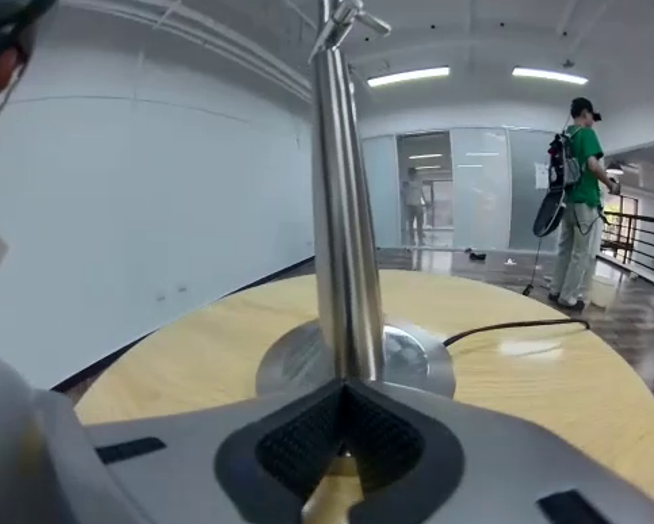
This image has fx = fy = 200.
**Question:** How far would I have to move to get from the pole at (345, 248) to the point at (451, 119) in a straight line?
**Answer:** about 4.85 m

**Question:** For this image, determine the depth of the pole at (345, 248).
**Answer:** about 0.11 m

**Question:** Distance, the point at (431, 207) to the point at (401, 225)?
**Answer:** about 0.73 m

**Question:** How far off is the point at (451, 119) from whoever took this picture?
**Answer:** about 3.22 m

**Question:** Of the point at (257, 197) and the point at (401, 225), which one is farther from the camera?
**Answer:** the point at (401, 225)

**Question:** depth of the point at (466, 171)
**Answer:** about 3.32 m

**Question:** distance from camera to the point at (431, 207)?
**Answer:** about 3.82 m

